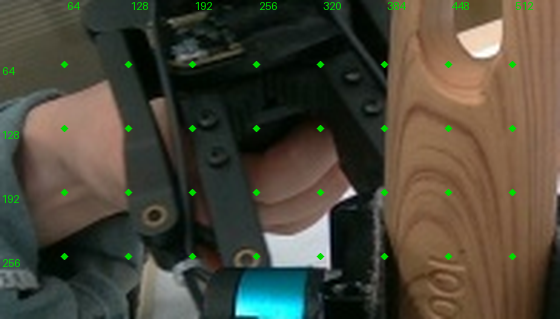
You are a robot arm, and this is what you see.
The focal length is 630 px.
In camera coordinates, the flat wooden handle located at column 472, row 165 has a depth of 7.8 centimeters.
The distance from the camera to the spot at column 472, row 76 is 8.0 centimeters.
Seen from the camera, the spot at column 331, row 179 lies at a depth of 22.2 centimeters.
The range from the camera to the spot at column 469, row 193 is 7.9 centimeters.
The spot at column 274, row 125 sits 20.0 centimeters from the camera.
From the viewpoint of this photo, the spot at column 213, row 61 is 15.7 centimeters away.
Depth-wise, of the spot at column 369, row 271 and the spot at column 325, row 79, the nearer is the spot at column 369, row 271.
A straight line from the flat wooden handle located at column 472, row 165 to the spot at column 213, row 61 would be 9.1 centimeters long.
